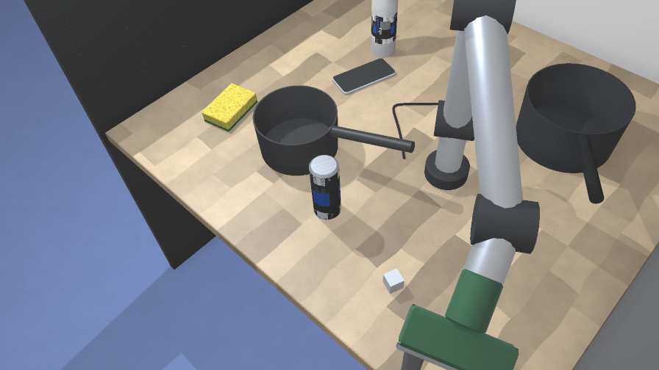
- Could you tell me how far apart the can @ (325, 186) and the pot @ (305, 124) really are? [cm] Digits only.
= 28.0
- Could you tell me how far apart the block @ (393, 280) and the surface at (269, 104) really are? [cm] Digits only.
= 46.2
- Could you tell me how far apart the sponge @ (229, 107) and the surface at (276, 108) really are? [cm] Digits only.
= 11.4
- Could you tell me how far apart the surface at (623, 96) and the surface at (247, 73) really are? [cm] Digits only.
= 81.9
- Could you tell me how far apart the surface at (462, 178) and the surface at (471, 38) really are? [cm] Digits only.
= 42.6
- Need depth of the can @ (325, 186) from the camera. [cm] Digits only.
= 95.0
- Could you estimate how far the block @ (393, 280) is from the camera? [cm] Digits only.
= 91.8
